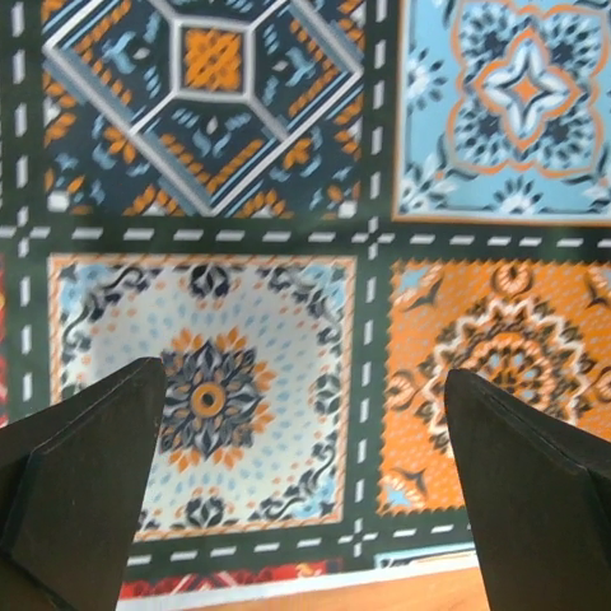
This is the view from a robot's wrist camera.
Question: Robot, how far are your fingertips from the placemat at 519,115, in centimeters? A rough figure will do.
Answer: 14 cm

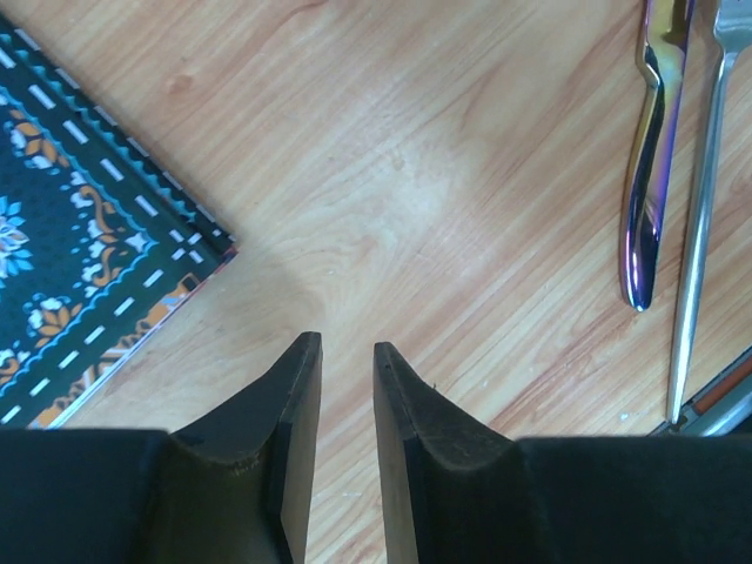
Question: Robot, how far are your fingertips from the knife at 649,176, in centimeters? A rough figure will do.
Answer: 15 cm

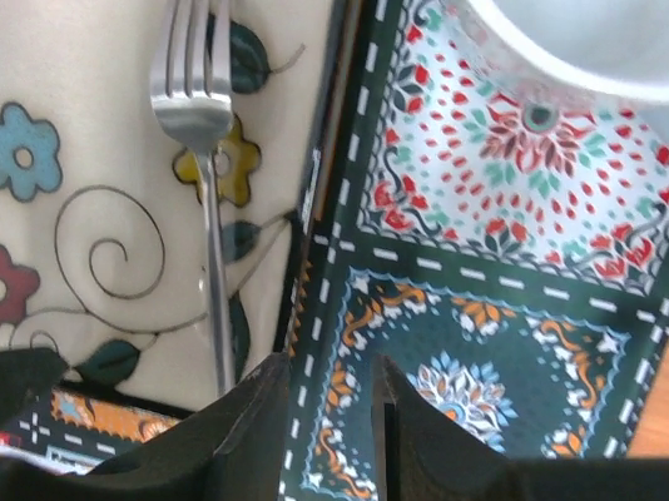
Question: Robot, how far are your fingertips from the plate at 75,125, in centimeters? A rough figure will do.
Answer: 14 cm

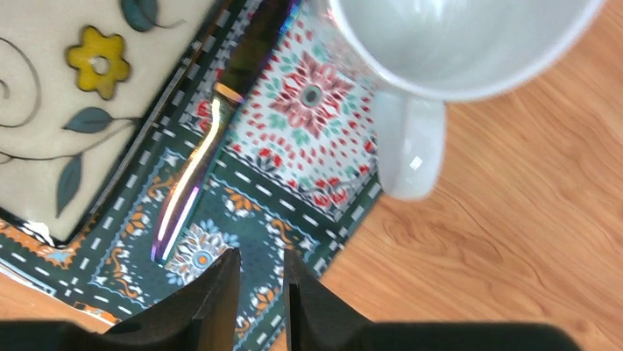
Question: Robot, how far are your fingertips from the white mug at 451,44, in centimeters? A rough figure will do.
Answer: 14 cm

